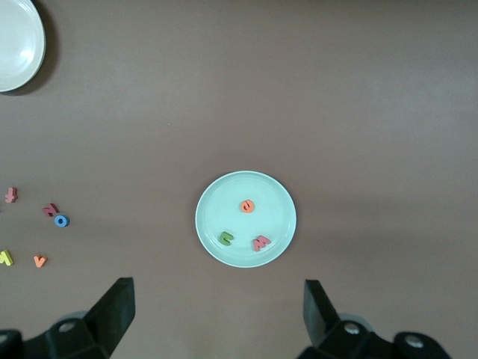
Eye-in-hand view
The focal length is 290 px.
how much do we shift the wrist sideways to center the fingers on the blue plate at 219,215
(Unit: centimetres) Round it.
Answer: Best guess: 3 cm to the left.
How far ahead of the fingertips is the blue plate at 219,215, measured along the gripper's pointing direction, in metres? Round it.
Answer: Estimated 0.42 m.
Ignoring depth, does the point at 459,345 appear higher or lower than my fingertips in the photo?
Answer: The point at 459,345 is lower in the photo.
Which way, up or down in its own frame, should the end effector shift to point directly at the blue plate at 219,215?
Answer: Shift down.
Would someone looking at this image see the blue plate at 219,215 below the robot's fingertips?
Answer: No.
